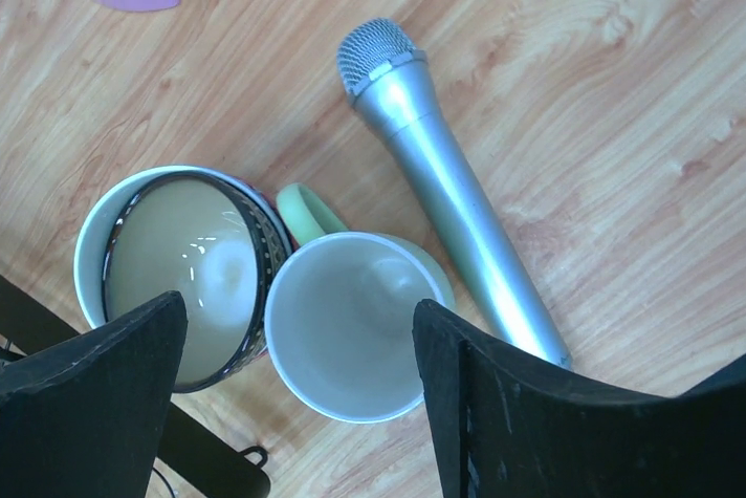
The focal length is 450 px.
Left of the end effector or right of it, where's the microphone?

Confirmed: right.

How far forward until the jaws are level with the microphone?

141 millimetres or so.

